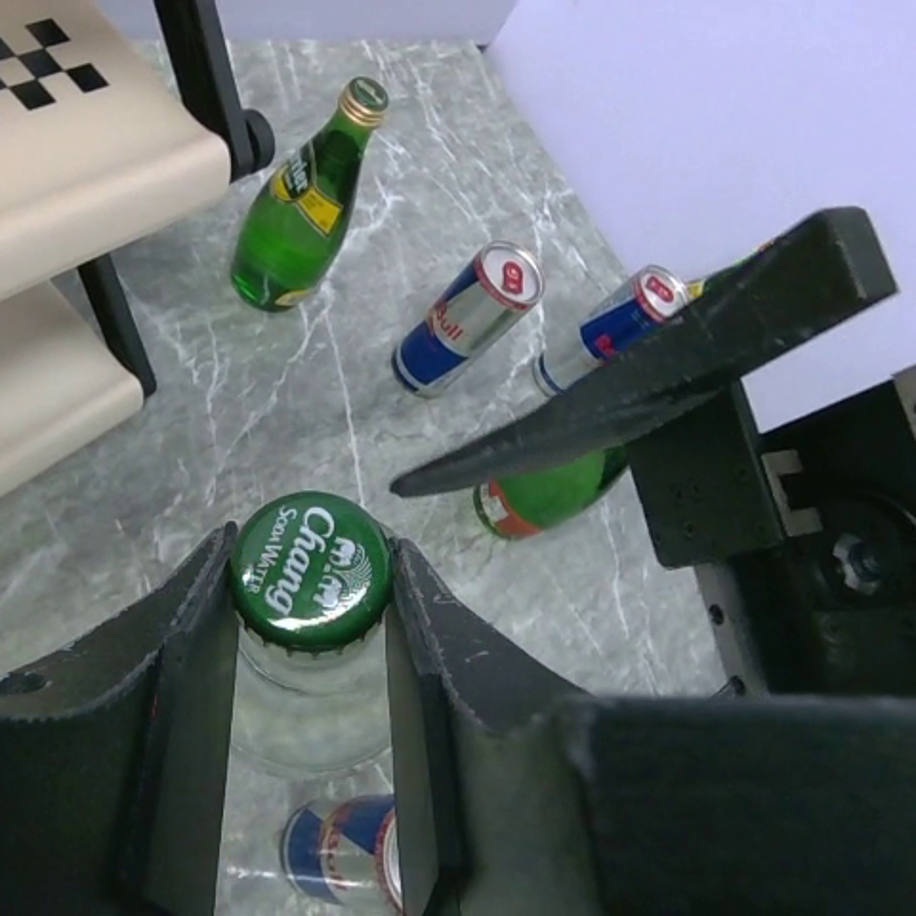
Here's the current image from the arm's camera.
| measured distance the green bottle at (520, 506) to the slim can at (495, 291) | 15 cm. |
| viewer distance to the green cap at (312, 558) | 13 cm. |
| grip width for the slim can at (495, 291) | 5 cm. |
